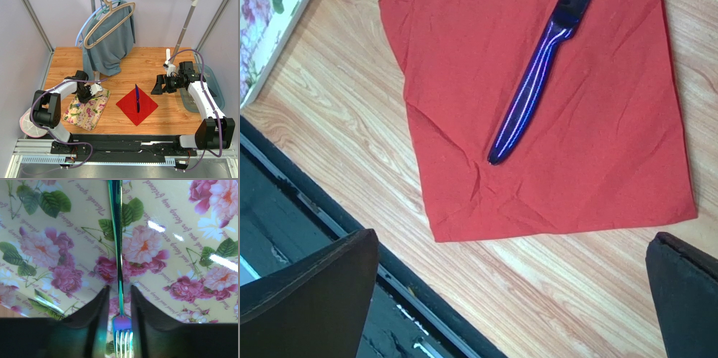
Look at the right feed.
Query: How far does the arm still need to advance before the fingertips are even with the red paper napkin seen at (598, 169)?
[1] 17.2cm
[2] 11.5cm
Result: 2
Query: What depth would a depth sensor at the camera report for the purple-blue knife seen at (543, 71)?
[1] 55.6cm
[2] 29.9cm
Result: 2
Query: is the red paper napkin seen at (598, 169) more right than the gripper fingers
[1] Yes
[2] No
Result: 1
